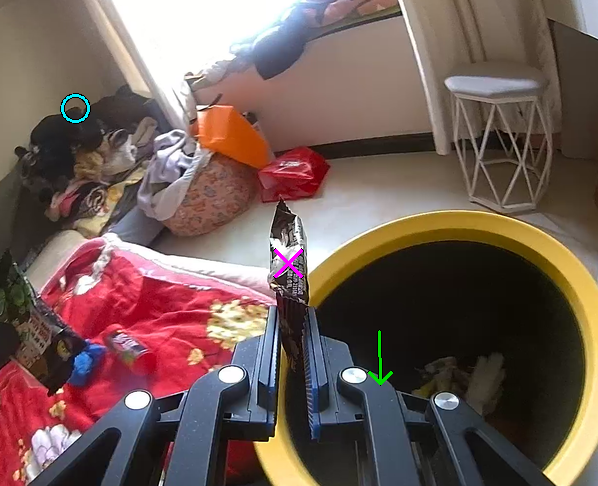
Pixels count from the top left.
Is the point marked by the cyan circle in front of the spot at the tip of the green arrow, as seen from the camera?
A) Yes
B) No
B) No
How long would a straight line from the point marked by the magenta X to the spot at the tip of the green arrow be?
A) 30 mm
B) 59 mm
B) 59 mm
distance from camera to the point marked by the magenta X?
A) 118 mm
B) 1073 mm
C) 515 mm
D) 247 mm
A) 118 mm
